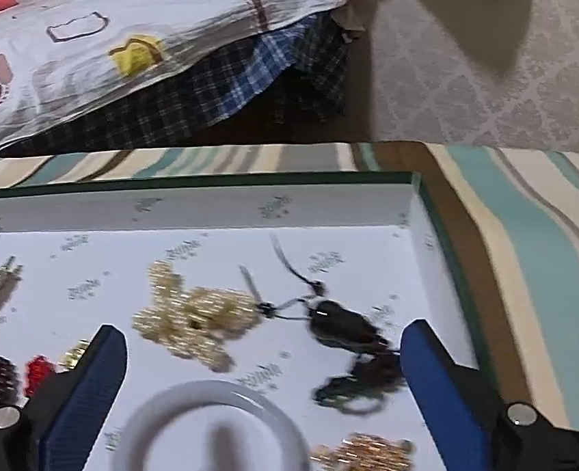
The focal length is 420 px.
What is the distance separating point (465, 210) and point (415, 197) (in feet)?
0.165

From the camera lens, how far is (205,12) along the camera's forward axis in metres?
0.637

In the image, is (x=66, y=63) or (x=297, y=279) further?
(x=66, y=63)

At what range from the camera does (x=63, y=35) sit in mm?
587

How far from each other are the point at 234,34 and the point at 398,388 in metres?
0.658

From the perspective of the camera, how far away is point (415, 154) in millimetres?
322

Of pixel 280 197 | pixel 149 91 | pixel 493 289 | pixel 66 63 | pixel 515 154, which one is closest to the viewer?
pixel 493 289

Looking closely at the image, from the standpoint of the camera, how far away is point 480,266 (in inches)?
8.08

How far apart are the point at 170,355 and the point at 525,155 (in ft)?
1.103

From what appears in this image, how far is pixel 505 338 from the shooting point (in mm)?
171

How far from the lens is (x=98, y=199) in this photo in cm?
22.9

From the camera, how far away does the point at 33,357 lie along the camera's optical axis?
6.49 inches

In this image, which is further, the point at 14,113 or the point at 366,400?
the point at 14,113

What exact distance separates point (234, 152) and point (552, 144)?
1.961ft

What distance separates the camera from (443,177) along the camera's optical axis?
288 millimetres

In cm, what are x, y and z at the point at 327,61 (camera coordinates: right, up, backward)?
(8.6, 38.0, -85.9)

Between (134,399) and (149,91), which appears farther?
(149,91)

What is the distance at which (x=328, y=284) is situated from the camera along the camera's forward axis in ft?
0.673

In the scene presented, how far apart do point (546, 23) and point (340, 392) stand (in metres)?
0.678

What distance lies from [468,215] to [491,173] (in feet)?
0.296

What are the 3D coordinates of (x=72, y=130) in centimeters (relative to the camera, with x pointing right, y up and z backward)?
(-32.2, 15.5, -54.9)

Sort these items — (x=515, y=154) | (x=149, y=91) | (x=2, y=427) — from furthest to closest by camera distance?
(x=149, y=91)
(x=515, y=154)
(x=2, y=427)

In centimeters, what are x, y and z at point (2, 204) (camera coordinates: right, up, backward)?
(-19.0, 2.0, -23.1)
